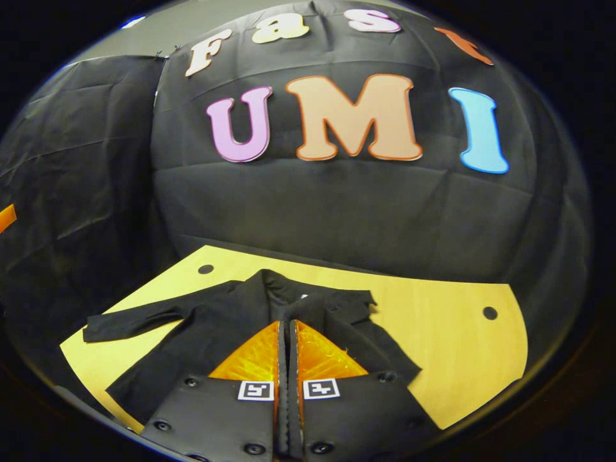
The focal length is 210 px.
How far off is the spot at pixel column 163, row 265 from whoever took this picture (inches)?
39.4 inches.
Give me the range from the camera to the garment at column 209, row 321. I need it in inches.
15.1 inches.
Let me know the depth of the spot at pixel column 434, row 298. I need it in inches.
17.5 inches.
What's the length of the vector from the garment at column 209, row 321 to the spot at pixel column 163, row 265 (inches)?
34.4 inches.
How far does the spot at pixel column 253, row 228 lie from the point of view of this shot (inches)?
31.2 inches.
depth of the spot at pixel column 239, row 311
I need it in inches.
16.3 inches.
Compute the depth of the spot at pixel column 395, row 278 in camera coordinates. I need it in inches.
21.4 inches.
